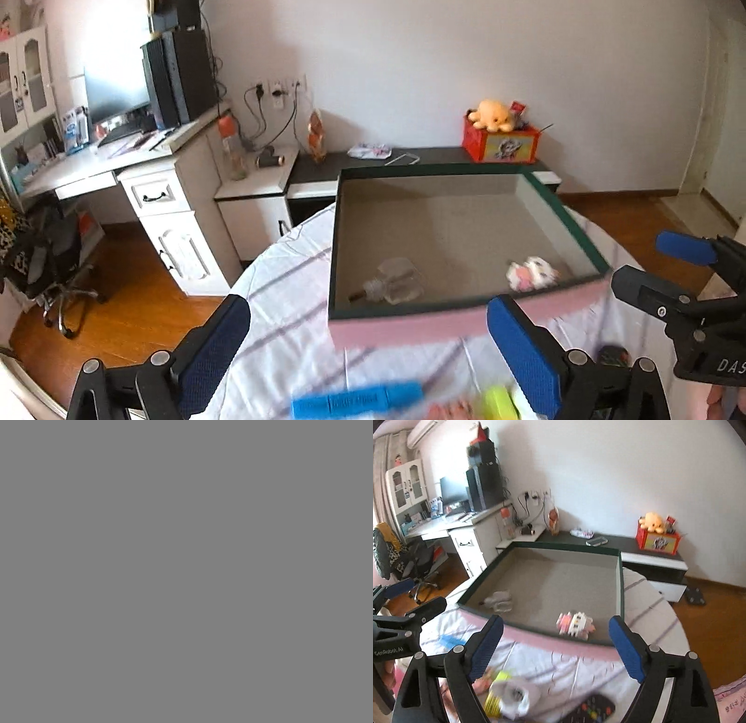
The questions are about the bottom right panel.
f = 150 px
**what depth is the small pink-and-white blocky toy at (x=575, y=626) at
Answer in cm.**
22.0 cm

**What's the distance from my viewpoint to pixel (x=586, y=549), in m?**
0.360 m

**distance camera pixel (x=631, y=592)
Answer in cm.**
30.0 cm

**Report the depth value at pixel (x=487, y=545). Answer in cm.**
105.7 cm

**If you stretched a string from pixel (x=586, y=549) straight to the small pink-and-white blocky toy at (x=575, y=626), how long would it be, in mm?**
196 mm

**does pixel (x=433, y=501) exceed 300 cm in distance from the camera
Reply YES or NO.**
NO

